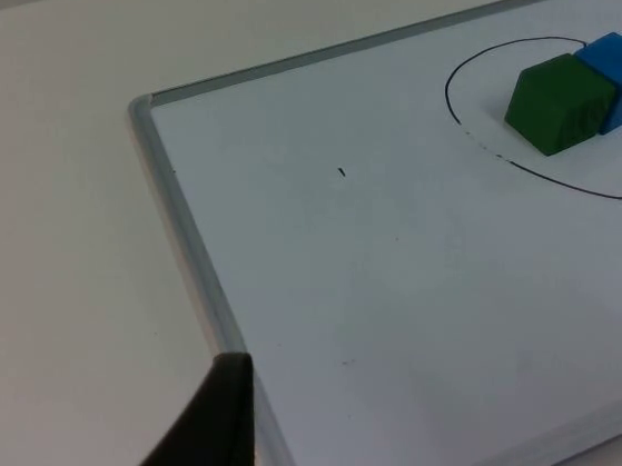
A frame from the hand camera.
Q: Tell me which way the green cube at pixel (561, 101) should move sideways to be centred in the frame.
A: left
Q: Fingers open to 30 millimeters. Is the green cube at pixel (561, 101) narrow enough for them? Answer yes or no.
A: no
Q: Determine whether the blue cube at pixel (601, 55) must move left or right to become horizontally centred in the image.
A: left
